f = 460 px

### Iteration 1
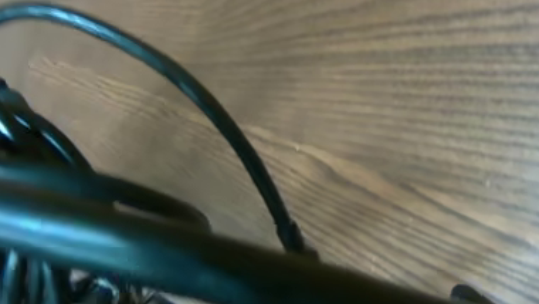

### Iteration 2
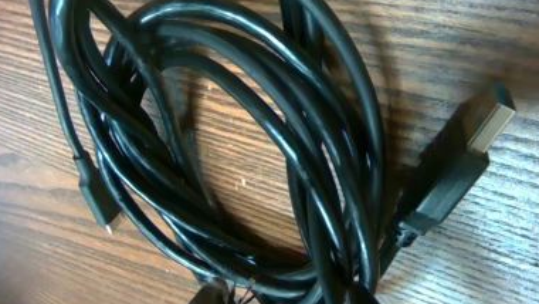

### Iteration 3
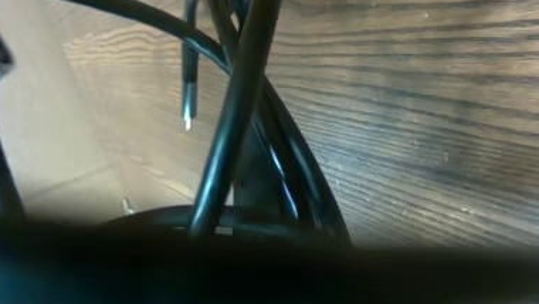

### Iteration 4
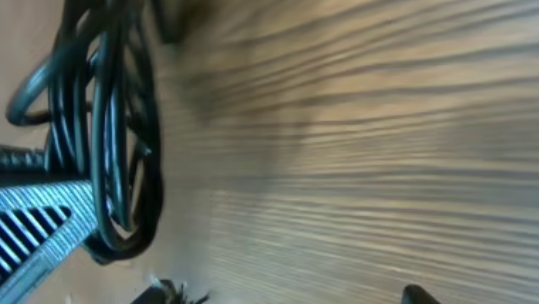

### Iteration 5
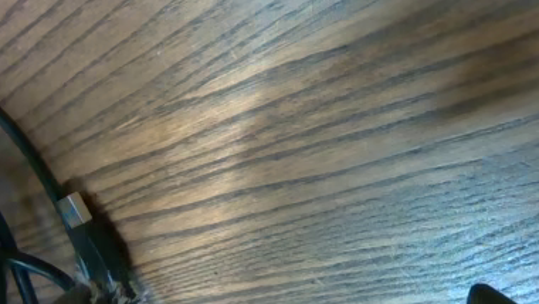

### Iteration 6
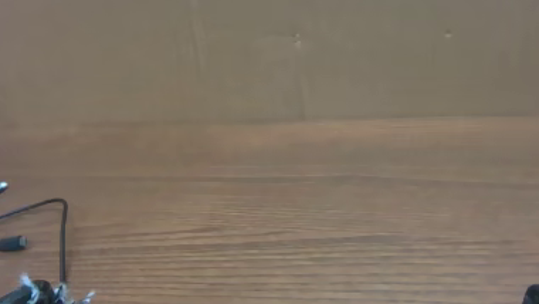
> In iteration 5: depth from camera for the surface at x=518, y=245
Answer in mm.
I'd say 133 millimeters.
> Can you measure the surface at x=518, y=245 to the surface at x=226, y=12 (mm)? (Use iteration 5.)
They're about 111 millimeters apart.
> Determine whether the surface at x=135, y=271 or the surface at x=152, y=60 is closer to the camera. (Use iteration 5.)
That's the surface at x=152, y=60.
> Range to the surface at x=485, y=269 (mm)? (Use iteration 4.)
Close to 158 millimeters.
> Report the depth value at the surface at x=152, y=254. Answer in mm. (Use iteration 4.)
Approximately 435 millimeters.
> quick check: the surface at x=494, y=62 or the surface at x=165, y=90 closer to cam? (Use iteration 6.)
The surface at x=494, y=62, it seems.
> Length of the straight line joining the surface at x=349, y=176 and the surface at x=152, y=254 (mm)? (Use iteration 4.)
approx 290 millimeters
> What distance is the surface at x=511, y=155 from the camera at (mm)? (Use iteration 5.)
The camera is 125 millimeters from the surface at x=511, y=155.
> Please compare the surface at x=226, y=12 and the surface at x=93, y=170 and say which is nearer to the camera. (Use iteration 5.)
The closer one is the surface at x=226, y=12.
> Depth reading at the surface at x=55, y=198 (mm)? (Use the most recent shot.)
The depth is 559 millimeters.
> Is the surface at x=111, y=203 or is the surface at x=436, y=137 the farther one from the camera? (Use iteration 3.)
It would be the surface at x=111, y=203.
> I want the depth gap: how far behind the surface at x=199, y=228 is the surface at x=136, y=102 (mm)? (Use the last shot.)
Depth difference is 275 millimeters.
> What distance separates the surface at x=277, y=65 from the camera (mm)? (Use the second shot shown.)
About 108 millimeters.
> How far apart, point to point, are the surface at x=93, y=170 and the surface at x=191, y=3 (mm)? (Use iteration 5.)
Just about 77 millimeters.
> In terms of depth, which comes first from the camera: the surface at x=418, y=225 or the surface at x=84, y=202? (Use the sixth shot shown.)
Looks like the surface at x=418, y=225.
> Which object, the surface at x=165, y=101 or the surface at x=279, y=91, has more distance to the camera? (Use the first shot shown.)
Looks like the surface at x=165, y=101.
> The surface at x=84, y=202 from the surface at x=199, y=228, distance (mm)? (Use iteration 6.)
Around 167 millimeters.
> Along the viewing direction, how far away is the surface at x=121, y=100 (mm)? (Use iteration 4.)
155 millimeters.
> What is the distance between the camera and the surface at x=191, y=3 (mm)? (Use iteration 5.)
It's 141 millimeters away.
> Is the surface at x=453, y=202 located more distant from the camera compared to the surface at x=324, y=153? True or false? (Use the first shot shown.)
False.
